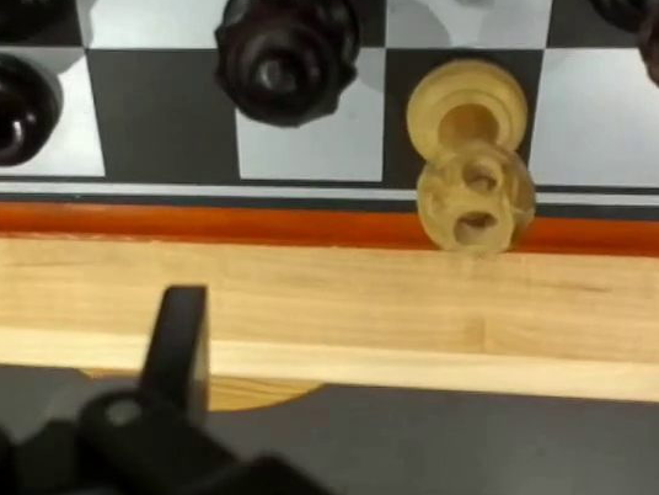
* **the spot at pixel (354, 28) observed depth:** 0.171 m
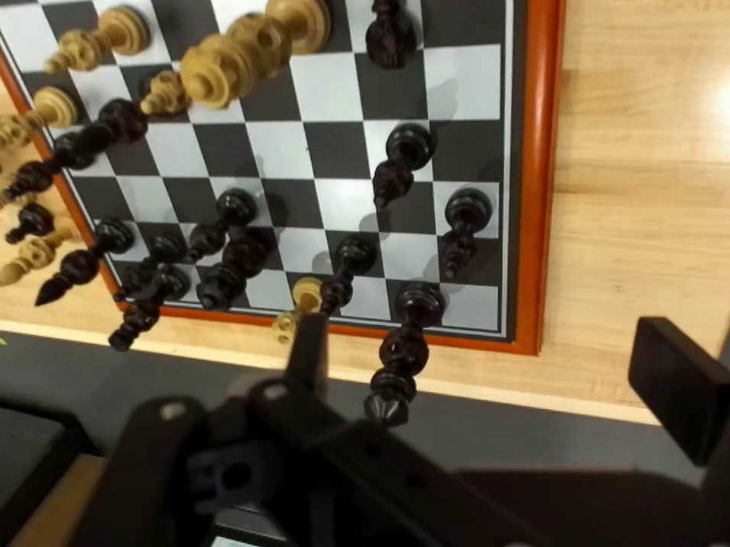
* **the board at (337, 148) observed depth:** 0.347 m
